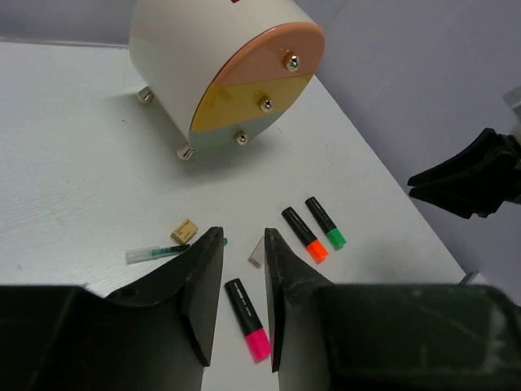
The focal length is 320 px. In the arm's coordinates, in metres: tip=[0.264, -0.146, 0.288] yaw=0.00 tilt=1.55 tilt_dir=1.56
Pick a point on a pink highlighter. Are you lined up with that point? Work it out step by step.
Pink highlighter: at (257, 341)
Going straight down, the gripper lands at: (131, 353)
Error right in the image: about 0.147 m
Error up in the image: about 0.028 m
Image right, in the arm's axes = (cos(yaw), sin(yaw)) = (cos(0.00), sin(0.00)) = (1.000, 0.000)
Image up, in the arm's axes = (-sin(yaw), cos(yaw)) = (0.000, 1.000)
Move = error right * image right + error up * image up = 0.147 * (1.000, 0.000) + 0.028 * (0.000, 1.000) = (0.147, 0.028) m
Goal = tip + move = (0.264, -0.146) + (0.147, 0.028) = (0.411, -0.118) m
Distance to move = sqrt(0.147^2 + 0.028^2) = 0.150 m
Lined up (within 0.02 m)? 0.150 >= 0.02, so no
